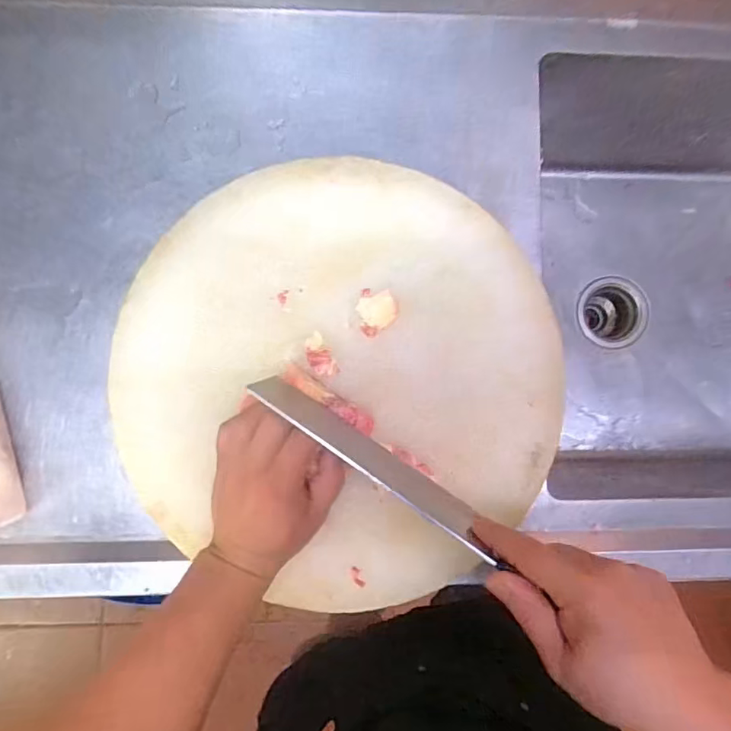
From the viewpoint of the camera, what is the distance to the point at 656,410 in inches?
32.91

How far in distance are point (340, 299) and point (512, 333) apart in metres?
0.154

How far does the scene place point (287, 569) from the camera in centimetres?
44.2

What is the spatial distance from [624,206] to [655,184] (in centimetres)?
5.3

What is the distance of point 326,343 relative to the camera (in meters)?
0.471

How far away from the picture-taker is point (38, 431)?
1.643 feet

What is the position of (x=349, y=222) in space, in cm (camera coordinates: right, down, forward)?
(-1.5, -12.7, 47.2)

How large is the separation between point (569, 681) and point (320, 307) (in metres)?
0.327

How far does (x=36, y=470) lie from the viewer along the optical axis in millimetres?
498

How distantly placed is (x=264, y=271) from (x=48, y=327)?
22.2 cm

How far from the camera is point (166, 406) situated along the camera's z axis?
0.463 m

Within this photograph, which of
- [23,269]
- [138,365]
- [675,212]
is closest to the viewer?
[138,365]

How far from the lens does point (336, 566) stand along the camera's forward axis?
1.474 feet

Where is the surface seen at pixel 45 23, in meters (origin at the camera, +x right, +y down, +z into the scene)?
(-0.310, -0.331, 0.514)

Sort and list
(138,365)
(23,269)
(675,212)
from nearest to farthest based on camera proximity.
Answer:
(138,365)
(23,269)
(675,212)

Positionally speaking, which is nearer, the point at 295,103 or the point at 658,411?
the point at 295,103

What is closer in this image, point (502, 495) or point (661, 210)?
point (502, 495)

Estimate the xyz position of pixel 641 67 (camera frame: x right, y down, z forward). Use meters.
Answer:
(0.320, -0.345, 0.616)

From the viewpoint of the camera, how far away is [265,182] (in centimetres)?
47.2

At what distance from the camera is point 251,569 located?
0.390 metres

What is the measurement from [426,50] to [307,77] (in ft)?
0.407

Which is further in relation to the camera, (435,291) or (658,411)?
(658,411)

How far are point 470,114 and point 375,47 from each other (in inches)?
4.67
